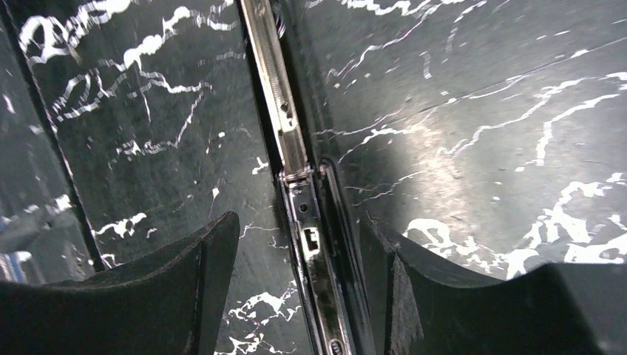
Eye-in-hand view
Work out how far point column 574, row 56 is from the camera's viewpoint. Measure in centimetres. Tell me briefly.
The depth of point column 574, row 56 is 14.9 centimetres.

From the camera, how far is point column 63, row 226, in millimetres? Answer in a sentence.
From where the picture was taken, point column 63, row 226 is about 222 millimetres away.

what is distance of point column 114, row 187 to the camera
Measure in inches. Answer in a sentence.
In this image, the depth of point column 114, row 187 is roughly 8.1 inches.

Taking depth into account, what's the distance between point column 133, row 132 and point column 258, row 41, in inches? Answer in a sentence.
The segment joining point column 133, row 132 and point column 258, row 41 has a length of 3.9 inches.

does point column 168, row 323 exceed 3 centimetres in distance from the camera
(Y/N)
Y

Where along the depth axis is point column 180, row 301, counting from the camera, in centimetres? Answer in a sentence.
In this image, the depth of point column 180, row 301 is roughly 8.3 centimetres.

